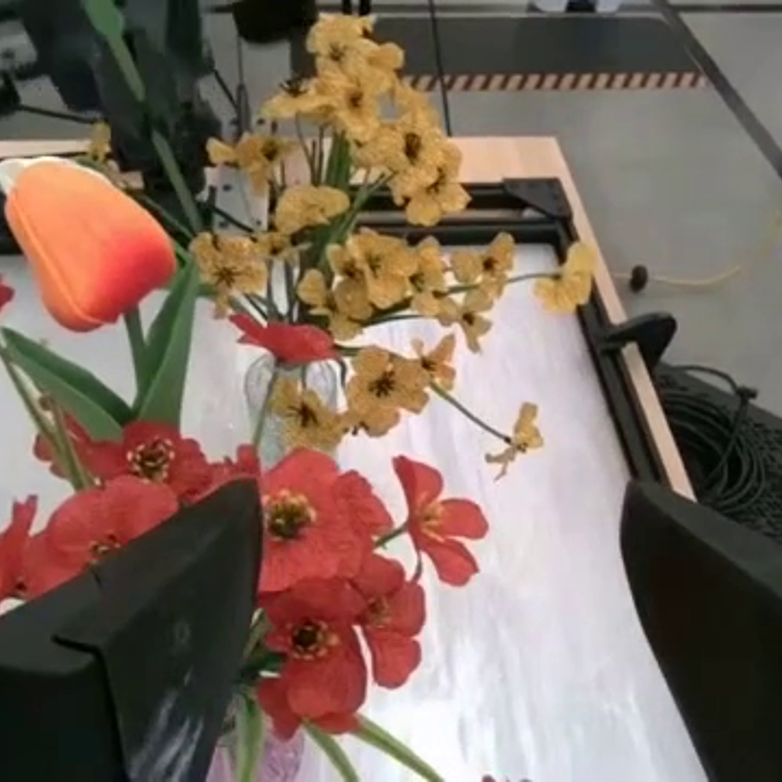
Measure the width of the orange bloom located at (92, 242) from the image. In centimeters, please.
Around 3.0 cm.
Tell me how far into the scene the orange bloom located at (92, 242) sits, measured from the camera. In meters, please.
Around 0.173 m.
